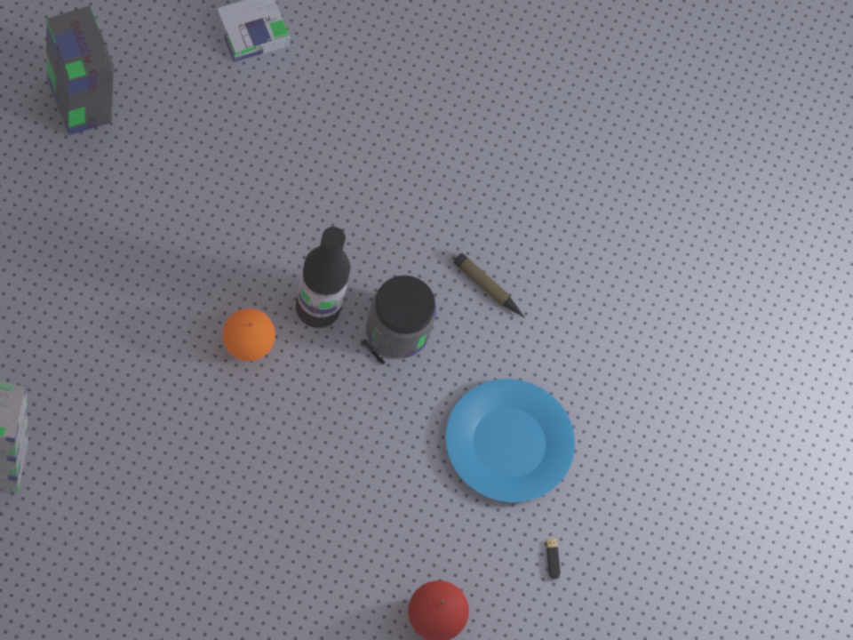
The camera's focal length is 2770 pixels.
**Question:** How far does the camera sit from the jar at (401, 316)?
**Answer:** Close to 11.7 feet.

**Question:** depth from camera for the plate at (510, 440)
**Answer:** 11.9 feet.

**Question:** Estimate the camera's range to the plug at (553, 558).
**Answer:** It's about 11.7 feet away.

